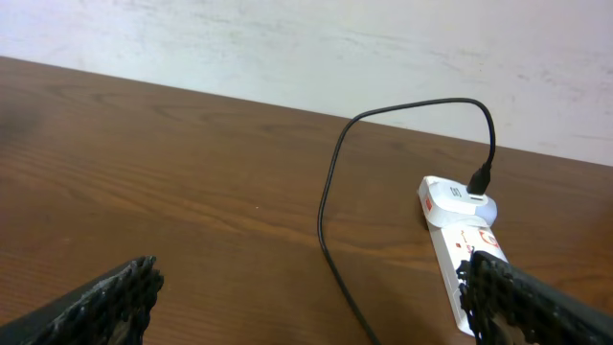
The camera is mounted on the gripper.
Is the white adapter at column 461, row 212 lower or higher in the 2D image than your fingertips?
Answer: higher
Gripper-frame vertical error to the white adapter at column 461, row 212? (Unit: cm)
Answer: down: 10 cm
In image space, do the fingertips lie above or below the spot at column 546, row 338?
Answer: above
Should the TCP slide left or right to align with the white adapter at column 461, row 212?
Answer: right
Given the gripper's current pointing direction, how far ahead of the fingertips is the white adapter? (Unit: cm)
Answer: about 20 cm
